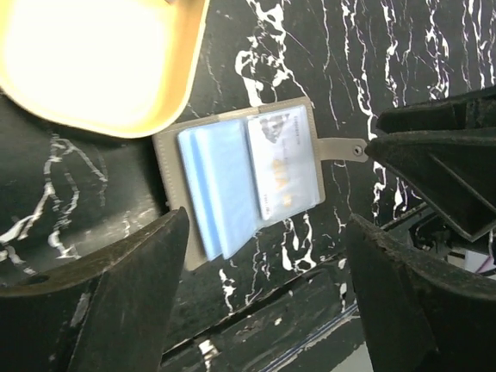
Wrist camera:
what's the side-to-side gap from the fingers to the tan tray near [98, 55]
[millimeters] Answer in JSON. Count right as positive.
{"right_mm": -107}
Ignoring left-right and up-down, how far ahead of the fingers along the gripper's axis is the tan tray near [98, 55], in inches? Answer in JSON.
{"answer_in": 4.4}
